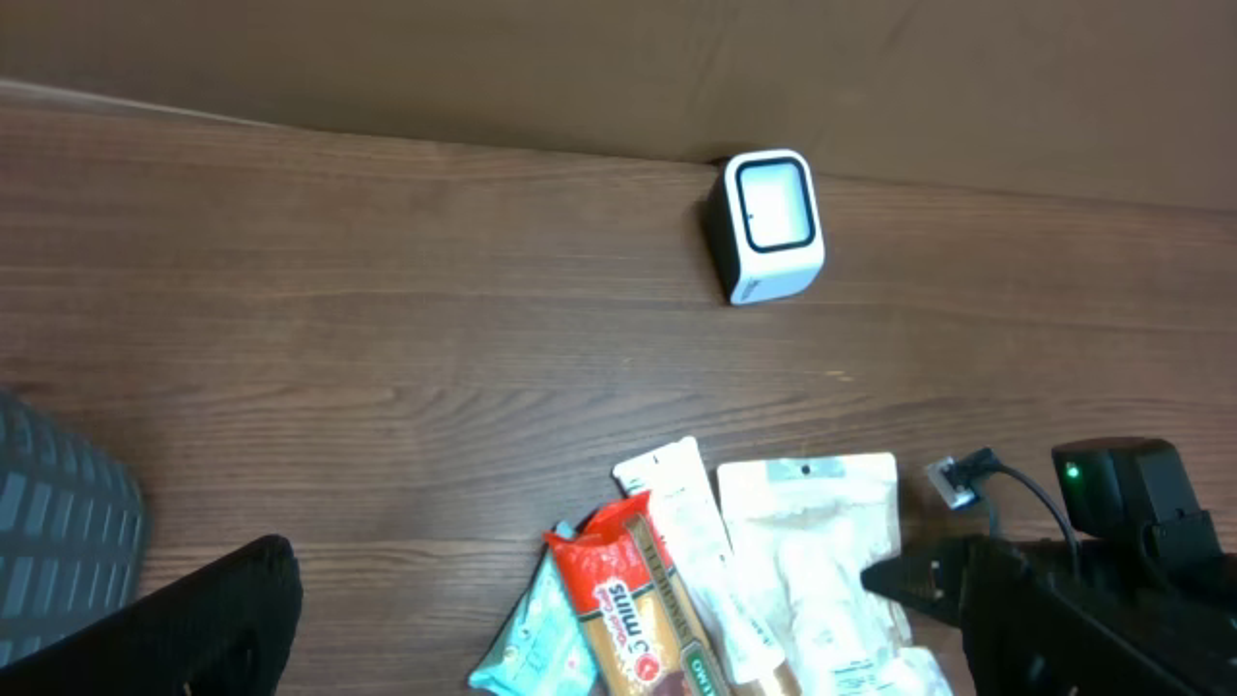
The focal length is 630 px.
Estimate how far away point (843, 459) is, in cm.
58.4
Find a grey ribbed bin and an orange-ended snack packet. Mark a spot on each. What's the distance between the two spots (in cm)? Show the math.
Grey ribbed bin: at (70, 499), depth ≈ 35.2 cm
Orange-ended snack packet: at (615, 567), depth ≈ 46.1 cm
Difference in the image plane ≈ 31.7 cm
Depth difference = 46.1 - 35.2 = 10.9 cm
Distance = √(difference in the image plane² + depth difference²) = √(31.7² + 10.9²) = 33.5 cm
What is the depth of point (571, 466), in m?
0.532
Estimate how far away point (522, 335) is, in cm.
56.6
